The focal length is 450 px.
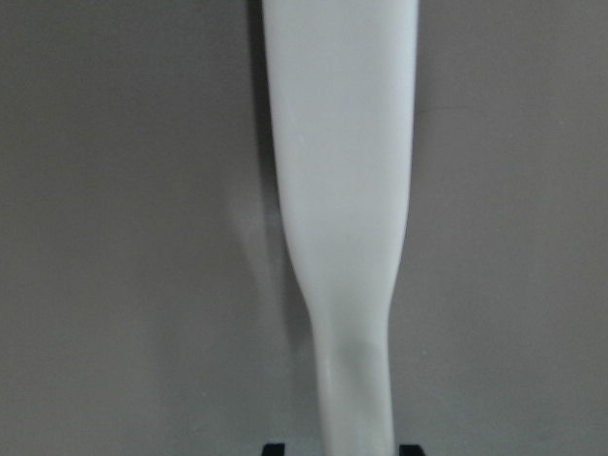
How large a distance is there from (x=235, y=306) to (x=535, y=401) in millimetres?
172

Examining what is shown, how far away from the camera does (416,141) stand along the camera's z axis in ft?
0.596

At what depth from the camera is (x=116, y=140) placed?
0.170 metres

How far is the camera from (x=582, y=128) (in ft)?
0.613

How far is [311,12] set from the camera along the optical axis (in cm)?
14.7

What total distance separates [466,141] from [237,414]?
6.67 inches

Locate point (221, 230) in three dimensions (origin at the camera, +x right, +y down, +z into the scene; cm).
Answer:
(-3.5, 0.1, 18.8)

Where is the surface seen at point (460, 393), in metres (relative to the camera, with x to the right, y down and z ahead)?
(0.082, 0.087, 0.236)

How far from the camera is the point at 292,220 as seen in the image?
173mm

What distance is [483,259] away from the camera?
0.206m

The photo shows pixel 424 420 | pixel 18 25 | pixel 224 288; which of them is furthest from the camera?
pixel 424 420

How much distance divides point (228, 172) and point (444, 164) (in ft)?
0.293

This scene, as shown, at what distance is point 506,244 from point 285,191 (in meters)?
0.108

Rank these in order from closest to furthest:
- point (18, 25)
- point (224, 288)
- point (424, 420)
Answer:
point (18, 25), point (224, 288), point (424, 420)

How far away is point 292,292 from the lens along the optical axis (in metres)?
0.203

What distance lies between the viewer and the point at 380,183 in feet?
0.555

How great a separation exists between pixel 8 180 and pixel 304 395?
6.41 inches

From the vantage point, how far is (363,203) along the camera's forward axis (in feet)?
0.559

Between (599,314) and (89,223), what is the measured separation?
24.5 centimetres

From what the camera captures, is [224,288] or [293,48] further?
[224,288]

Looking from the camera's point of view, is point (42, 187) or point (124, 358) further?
point (124, 358)

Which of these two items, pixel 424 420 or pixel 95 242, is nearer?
pixel 95 242

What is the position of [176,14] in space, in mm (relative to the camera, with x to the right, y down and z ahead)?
(-45, -75, 156)
